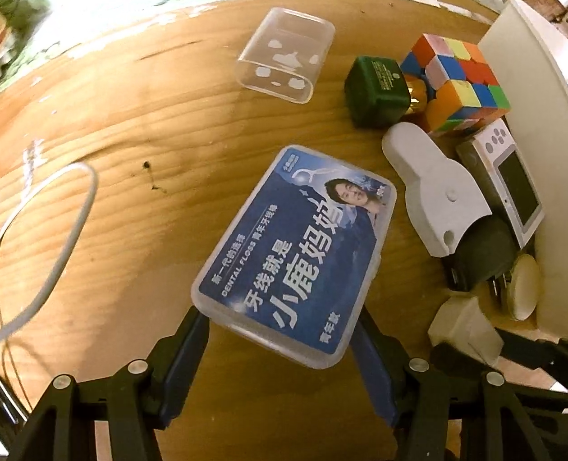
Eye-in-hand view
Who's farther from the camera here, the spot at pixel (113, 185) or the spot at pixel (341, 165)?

the spot at pixel (113, 185)

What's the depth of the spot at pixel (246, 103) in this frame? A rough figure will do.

16 cm

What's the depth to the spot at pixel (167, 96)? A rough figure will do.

16 cm

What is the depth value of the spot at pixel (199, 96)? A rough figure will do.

16 cm

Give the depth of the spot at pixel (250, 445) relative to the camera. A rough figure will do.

14 cm

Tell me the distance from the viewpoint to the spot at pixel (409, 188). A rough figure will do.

16 cm

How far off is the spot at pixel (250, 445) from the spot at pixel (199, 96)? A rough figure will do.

23 cm

